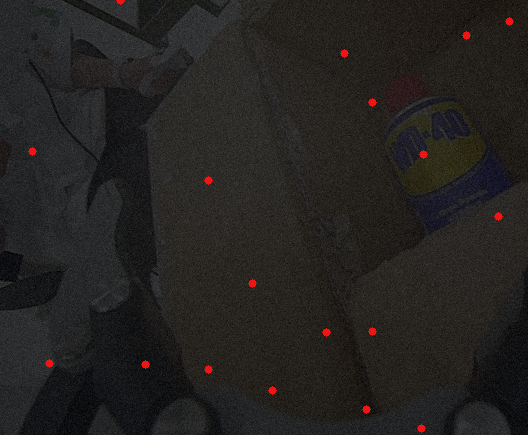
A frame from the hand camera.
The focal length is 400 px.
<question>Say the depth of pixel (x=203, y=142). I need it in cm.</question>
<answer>25.0 cm</answer>
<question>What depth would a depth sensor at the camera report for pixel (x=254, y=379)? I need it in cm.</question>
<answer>19.5 cm</answer>
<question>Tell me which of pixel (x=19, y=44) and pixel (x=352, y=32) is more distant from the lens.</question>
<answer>Pixel (x=19, y=44)</answer>
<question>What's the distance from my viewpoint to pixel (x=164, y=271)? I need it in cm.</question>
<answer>25.9 cm</answer>
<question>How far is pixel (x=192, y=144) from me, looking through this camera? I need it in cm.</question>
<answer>26.0 cm</answer>
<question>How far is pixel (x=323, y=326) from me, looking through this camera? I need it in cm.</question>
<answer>16.8 cm</answer>
